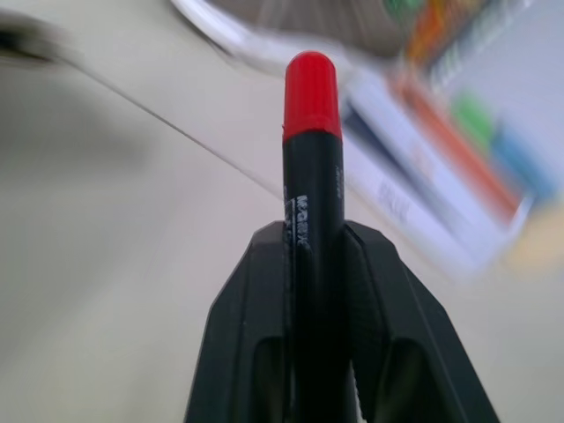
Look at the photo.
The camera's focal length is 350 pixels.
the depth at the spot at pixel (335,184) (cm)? 9.0 cm.
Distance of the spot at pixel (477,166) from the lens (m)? 0.346 m.
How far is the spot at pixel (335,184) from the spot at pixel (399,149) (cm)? 24.0 cm.
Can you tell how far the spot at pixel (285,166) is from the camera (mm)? 96 mm.
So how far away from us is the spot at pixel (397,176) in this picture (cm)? 30.0 cm.
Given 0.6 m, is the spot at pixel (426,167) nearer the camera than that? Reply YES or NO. YES.
